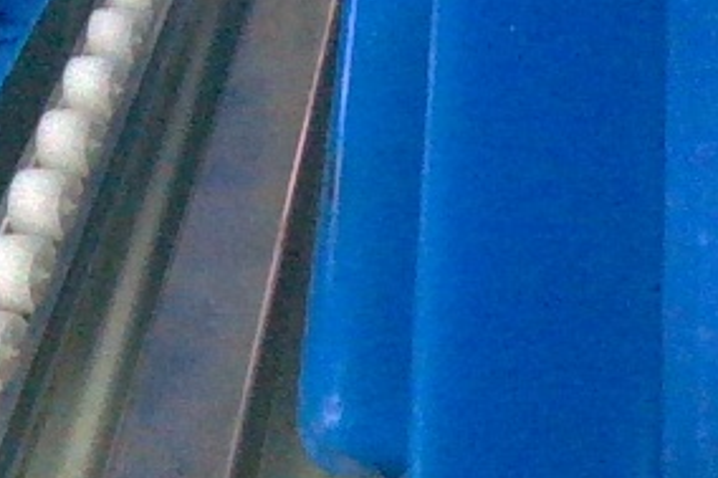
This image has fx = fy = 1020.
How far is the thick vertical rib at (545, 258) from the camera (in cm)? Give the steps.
Real size ≈ 1.5 cm
Opposite edges: (417, 257), (660, 259)
Size in the image = √((660 − 417)² + (259 − 257)²) = 243 px
Depth = focal length × real size ÷ size in the image = 1020 × 1.5 ÷ 243 = 6.3 cm
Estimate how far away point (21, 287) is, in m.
0.387
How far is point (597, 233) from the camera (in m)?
0.063
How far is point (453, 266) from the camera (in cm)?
6.4
